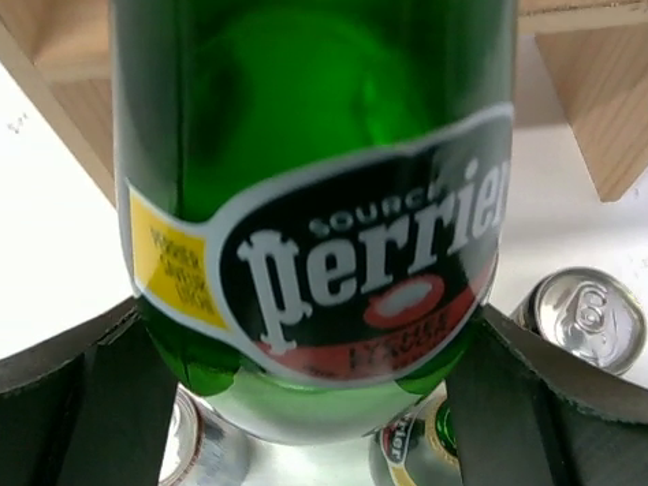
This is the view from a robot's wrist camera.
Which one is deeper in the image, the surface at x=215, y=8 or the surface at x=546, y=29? the surface at x=546, y=29
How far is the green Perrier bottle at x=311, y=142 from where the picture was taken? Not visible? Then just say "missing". ~6.5 centimeters
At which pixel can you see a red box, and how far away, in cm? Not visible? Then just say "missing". missing
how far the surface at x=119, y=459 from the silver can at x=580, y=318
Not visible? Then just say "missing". ~23.0 centimeters
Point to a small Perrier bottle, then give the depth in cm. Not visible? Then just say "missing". x=414, y=463, 24.8 centimeters
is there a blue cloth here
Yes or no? no
